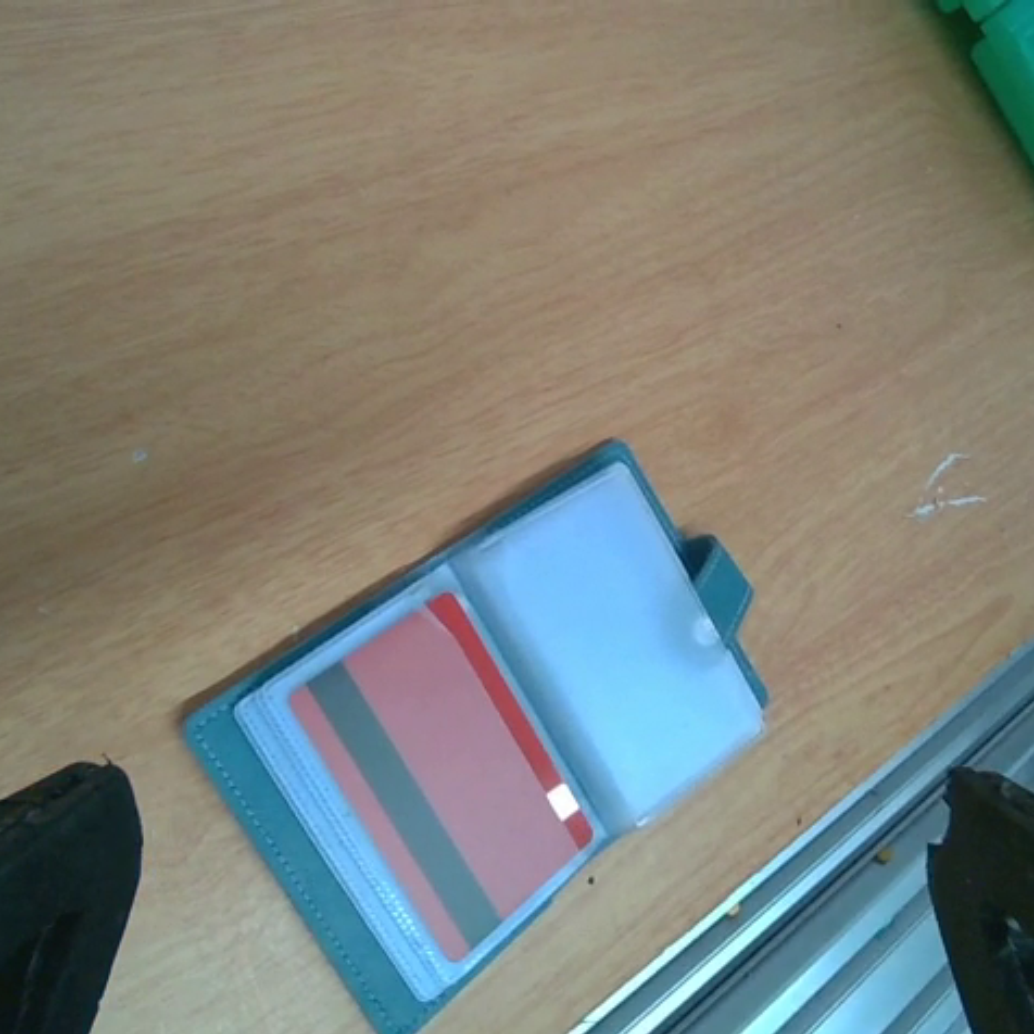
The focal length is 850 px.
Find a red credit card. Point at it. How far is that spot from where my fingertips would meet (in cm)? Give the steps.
Where the fingertips would meet: at (533, 816), depth ≈ 9.5 cm
Red credit card: at (435, 754), depth ≈ 23.0 cm
Ahead = object depth − fingertip depth = 23.0 − 9.5 = 13.5 cm
Right of the fingertips ≈ -2.5 cm
Down from the fingertips ≈ 3.1 cm
Straight-line distance = √(ahead² + right² + down²) = √(13.5² + (-2.5)² + 3.1²) = 14.1 cm
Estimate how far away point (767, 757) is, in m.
0.293
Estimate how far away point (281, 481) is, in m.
0.232
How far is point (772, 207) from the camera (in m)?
0.327
